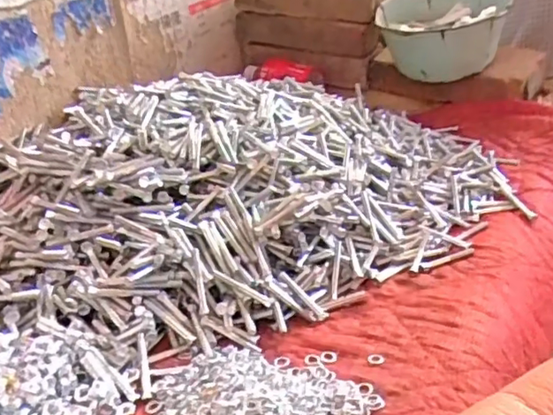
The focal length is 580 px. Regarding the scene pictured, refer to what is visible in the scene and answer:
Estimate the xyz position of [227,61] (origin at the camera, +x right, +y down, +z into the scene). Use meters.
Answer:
(-0.083, -0.248, 0.988)

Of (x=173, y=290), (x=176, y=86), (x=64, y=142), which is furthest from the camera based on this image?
(x=176, y=86)

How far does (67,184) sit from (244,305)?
0.666 ft

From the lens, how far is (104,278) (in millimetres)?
514

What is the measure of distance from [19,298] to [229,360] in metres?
0.186

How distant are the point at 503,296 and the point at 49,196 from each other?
1.427 feet

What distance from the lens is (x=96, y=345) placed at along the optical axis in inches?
18.83

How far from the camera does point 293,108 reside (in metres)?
0.701

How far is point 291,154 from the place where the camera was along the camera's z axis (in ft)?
1.997

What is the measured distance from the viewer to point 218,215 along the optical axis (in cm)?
55.2

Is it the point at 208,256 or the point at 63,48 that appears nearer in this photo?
the point at 208,256

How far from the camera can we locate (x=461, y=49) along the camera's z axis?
784mm

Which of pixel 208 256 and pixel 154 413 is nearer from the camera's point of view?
pixel 154 413

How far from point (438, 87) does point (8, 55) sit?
1.943 feet

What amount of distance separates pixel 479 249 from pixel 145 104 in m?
0.380

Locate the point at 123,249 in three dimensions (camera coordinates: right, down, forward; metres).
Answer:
(-0.137, 0.037, 0.533)

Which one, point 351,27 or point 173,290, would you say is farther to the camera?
point 351,27

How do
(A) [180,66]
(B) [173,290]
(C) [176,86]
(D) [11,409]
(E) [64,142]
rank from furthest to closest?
(A) [180,66], (C) [176,86], (E) [64,142], (B) [173,290], (D) [11,409]

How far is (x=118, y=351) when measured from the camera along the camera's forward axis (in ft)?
1.578

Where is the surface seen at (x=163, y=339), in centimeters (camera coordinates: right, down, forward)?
(-9.6, 11.3, 50.9)

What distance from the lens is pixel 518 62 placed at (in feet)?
2.710

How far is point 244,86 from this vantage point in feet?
2.301

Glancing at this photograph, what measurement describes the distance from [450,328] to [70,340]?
0.306m
